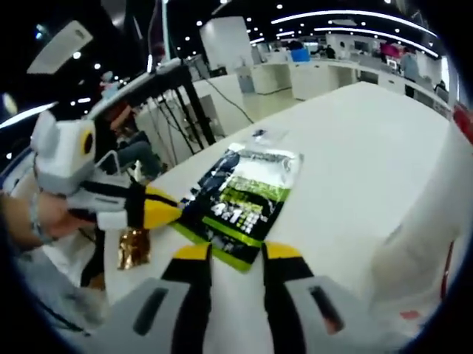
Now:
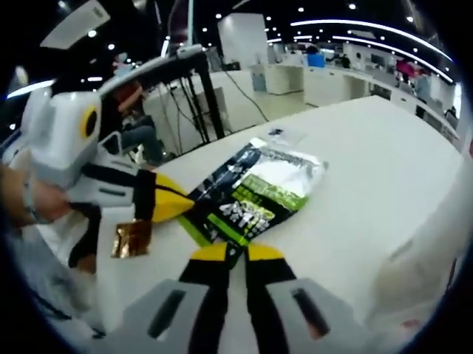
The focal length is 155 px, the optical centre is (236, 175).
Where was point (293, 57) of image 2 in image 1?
[277, 55]
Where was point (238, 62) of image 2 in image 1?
[224, 66]
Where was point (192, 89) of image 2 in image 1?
[181, 100]
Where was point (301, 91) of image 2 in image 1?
[290, 88]
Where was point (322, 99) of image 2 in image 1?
[310, 92]
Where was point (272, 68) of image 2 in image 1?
[257, 68]
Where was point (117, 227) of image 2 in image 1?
[120, 242]
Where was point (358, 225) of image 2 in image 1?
[345, 214]
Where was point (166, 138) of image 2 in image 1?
[161, 151]
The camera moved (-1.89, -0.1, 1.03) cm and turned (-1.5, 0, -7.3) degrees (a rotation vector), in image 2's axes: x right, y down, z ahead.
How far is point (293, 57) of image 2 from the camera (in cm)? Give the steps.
Same point in image 1: (277, 55)
Lens distortion: too large to triangulate
Estimated depth ≈ 213.2 cm
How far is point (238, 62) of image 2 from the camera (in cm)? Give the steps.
Same point in image 1: (224, 66)
Lens distortion: too large to triangulate
Estimated depth ≈ 298.1 cm
